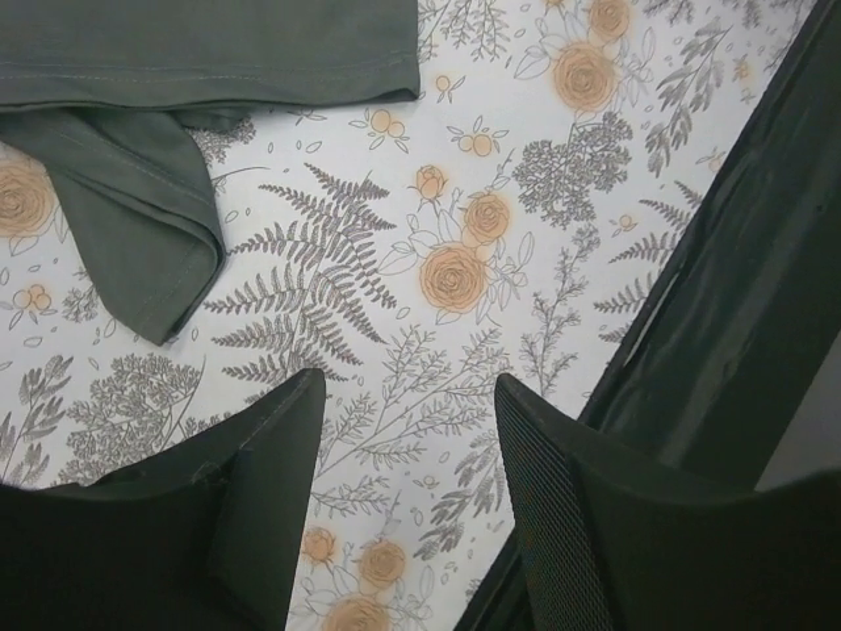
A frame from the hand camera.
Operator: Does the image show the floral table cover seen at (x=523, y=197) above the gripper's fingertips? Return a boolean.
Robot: true
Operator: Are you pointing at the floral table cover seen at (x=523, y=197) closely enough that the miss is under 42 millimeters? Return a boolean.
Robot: false
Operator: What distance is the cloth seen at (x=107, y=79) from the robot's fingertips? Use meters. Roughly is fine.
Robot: 0.24 meters
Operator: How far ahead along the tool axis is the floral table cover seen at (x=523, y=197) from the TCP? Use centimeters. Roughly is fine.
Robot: 17 centimeters
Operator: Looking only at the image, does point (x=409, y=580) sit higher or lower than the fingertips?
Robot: lower
